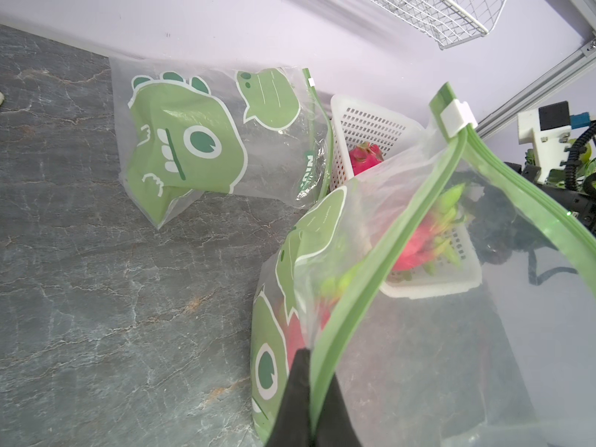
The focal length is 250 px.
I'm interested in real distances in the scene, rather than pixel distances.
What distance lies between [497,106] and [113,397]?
95.3cm

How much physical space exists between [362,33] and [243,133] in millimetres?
311

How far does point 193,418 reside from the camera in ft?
0.929

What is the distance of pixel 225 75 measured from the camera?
1.134ft

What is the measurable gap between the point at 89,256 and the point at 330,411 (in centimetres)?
33.8

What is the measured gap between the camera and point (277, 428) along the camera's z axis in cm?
6.4

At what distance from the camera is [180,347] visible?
302mm

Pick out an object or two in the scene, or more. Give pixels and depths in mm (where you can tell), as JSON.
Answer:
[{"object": "empty dinosaur-print bag", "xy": [196, 142], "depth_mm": 302}, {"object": "zip-top bag", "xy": [370, 271]}]

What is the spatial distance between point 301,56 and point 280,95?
0.529 feet

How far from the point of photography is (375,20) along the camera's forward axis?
1.447 ft

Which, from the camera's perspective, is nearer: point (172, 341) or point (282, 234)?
point (172, 341)

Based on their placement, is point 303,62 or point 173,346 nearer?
point 173,346

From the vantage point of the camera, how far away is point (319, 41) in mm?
461

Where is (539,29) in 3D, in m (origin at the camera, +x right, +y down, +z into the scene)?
(0.484, -0.364, 0.484)

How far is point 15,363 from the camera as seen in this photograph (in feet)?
0.798

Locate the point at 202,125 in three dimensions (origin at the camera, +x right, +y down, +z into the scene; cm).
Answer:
(-11.7, -11.2, 31.0)

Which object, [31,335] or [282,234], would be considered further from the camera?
[282,234]

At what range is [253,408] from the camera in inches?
11.31
